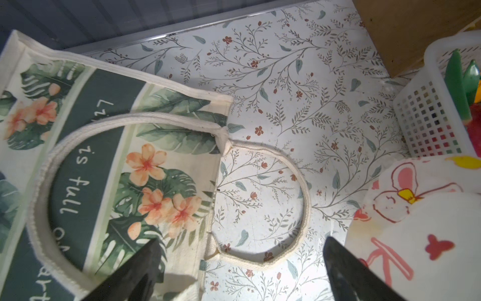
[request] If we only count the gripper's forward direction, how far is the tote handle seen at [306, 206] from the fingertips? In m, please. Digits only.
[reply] 0.153
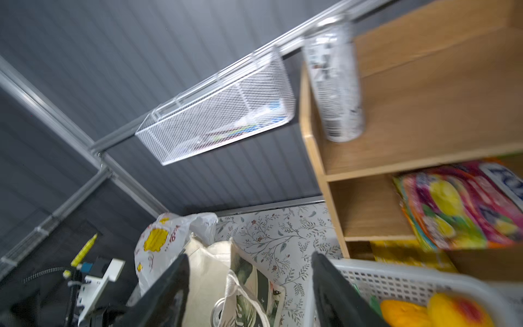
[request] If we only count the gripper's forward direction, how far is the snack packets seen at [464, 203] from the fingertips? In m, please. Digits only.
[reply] 0.143
